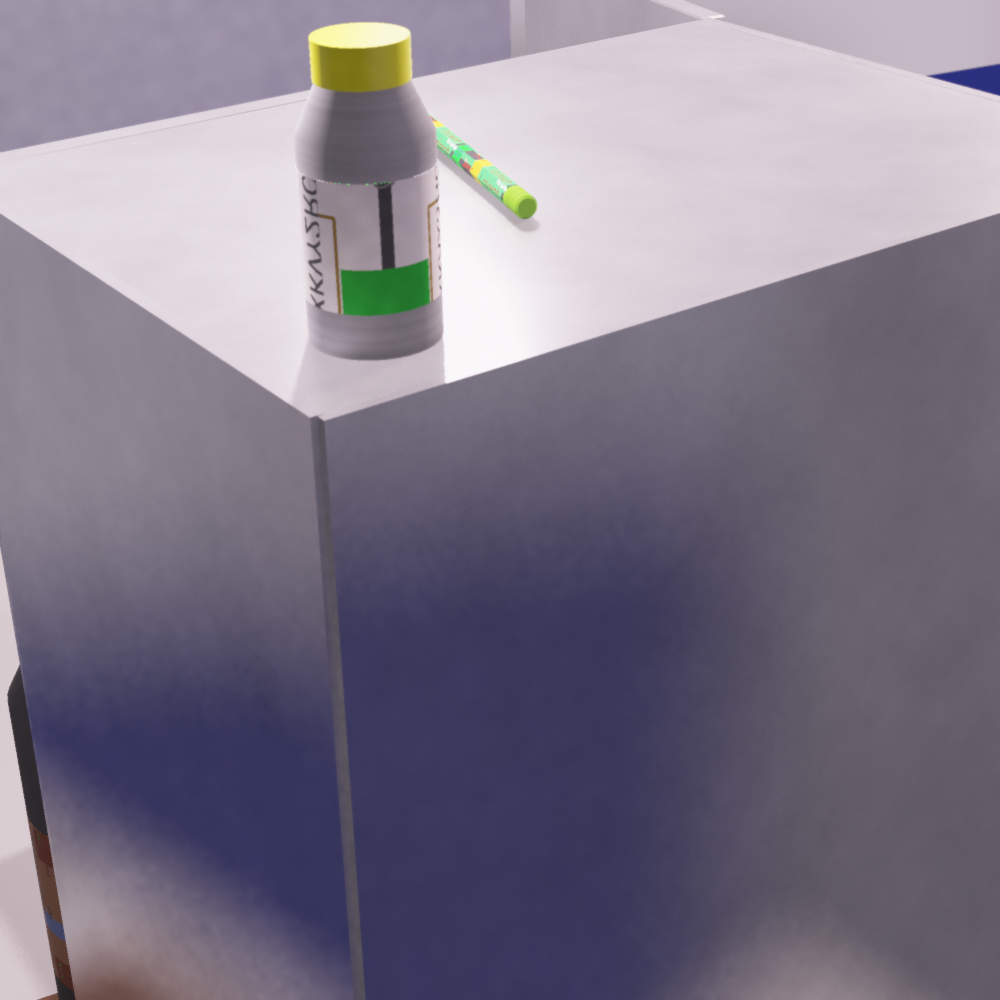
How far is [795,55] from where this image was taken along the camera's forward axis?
89.3 cm

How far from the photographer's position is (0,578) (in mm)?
1638

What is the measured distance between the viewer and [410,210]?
561mm

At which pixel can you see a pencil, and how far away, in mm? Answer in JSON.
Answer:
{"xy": [485, 173], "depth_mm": 717}

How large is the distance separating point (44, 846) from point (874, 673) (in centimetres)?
53.4

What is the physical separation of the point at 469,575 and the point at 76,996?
1.612 ft

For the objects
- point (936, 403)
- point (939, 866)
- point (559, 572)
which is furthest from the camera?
point (939, 866)

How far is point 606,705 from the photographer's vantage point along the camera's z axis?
660 millimetres

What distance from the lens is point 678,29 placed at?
94.3 cm

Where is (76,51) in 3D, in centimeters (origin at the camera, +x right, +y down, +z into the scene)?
(-92.3, -97.8, 406.5)

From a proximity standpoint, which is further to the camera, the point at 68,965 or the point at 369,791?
the point at 68,965

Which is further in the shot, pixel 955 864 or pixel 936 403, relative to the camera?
pixel 955 864

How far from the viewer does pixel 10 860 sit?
1290mm

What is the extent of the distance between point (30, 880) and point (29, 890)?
0.011m

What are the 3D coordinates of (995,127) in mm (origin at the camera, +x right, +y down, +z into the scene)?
(208, -156, 782)

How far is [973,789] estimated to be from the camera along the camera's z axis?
0.827 m

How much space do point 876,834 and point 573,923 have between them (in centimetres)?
16.7

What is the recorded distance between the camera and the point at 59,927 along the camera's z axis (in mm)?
1093
